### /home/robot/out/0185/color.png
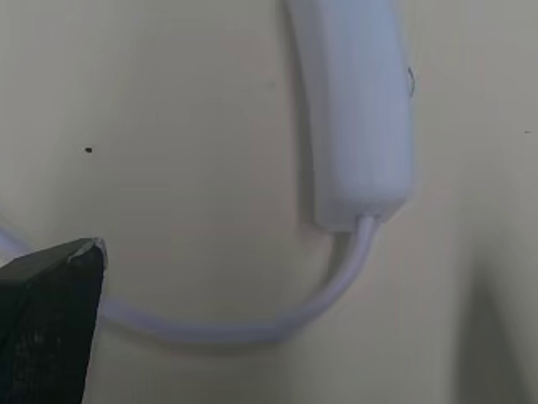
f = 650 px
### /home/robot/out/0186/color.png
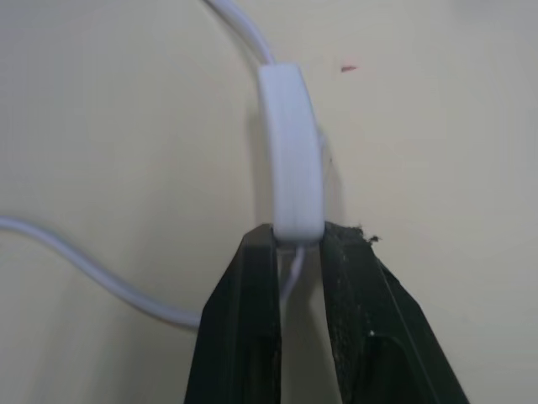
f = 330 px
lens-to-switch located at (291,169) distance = 3.5 inches.
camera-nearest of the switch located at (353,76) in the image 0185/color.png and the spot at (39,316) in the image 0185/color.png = The spot at (39,316) in the image 0185/color.png.
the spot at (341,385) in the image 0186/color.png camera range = 3.0 inches.
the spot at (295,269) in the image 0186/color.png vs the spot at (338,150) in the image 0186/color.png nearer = The spot at (295,269) in the image 0186/color.png.
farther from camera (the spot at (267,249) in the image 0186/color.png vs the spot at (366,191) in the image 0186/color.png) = The spot at (366,191) in the image 0186/color.png.
